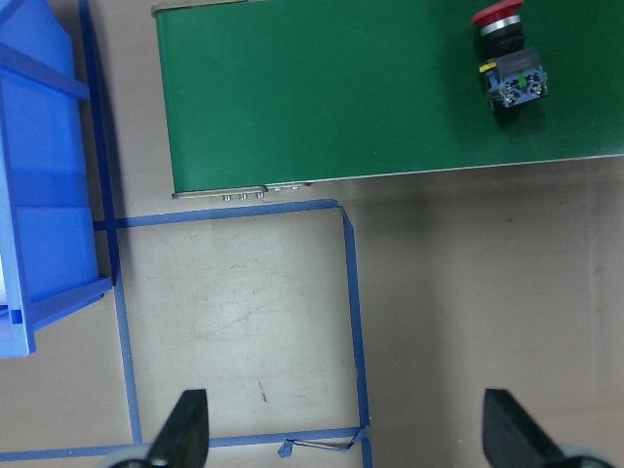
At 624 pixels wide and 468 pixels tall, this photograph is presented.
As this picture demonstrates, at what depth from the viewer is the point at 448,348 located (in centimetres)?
46.0

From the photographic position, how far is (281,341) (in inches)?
18.21

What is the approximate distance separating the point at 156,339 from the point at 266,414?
13.8 cm

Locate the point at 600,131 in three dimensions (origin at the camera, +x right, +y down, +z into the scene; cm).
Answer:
(23.6, -8.5, 37.3)

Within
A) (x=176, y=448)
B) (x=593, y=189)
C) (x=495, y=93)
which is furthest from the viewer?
(x=593, y=189)

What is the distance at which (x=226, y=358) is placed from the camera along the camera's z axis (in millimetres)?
465

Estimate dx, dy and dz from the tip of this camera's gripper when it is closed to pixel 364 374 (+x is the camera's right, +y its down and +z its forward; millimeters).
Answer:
(37, 87, 303)

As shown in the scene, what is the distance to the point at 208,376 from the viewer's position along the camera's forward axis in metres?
0.467

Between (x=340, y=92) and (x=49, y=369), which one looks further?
(x=49, y=369)

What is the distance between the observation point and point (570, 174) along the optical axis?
1.455 feet

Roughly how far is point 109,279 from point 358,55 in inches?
12.70

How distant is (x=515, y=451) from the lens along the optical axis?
12.2 centimetres

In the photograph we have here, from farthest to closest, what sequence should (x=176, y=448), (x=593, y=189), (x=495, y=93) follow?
(x=593, y=189) > (x=495, y=93) > (x=176, y=448)

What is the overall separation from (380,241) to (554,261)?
0.573ft

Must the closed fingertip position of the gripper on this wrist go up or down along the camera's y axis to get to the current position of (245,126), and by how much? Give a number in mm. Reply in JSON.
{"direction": "up", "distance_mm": 148}

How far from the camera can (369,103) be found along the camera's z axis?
37.5 centimetres

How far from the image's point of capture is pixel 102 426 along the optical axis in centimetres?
47.3

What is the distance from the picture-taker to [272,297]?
1.506 feet

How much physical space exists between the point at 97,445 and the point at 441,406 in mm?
364

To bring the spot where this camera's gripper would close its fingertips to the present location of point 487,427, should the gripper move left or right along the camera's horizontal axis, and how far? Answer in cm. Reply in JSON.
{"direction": "right", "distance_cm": 4.2}

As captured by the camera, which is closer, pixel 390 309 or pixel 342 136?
pixel 342 136

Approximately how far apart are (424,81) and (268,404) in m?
0.347

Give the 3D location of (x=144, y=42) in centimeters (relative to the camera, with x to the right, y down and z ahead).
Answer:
(-16.8, -18.7, 44.1)

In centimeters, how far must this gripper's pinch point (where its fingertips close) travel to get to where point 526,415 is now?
5.9

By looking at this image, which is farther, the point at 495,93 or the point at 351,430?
the point at 351,430

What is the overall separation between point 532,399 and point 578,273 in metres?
0.137

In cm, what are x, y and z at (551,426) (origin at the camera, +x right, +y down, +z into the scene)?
(24.3, 20.0, 46.5)
